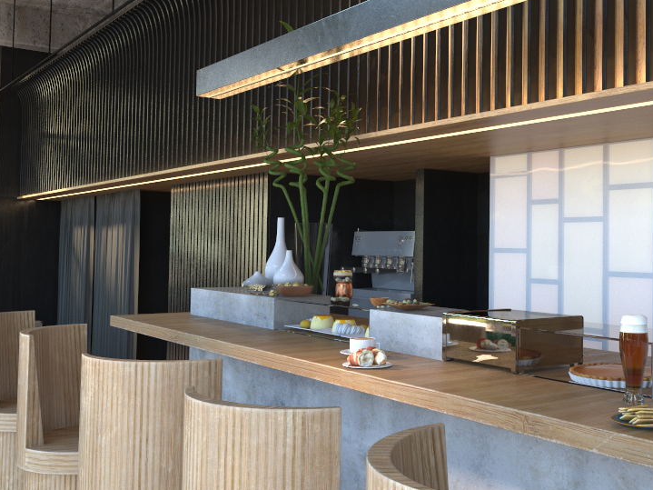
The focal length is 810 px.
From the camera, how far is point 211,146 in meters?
6.15

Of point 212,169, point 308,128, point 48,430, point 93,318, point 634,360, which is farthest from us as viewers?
point 93,318

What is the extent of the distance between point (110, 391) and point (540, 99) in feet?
6.70

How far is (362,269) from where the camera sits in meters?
6.40

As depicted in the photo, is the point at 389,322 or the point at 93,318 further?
the point at 93,318

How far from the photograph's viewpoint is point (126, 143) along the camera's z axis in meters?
7.78

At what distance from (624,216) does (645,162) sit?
31 cm

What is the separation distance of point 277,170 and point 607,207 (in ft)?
9.34

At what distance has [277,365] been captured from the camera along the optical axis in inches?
120

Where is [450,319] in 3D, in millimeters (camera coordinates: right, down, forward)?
(431, 260, 2795)

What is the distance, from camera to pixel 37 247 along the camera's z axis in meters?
11.5

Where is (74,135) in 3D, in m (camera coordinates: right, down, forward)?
(-2.73, -1.20, 9.24)

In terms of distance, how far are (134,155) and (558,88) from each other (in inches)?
199

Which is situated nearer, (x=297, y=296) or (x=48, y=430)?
(x=48, y=430)

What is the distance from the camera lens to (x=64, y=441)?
3185mm

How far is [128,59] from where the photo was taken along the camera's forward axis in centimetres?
778

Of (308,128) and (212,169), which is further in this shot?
(212,169)

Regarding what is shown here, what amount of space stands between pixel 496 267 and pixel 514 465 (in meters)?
2.51

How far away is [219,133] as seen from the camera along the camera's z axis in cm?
597

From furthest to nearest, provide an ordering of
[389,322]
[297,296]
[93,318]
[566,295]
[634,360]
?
[93,318]
[566,295]
[297,296]
[389,322]
[634,360]

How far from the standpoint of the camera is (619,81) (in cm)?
297

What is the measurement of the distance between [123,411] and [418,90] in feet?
7.42

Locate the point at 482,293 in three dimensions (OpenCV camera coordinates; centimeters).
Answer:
(119, 37, 606)
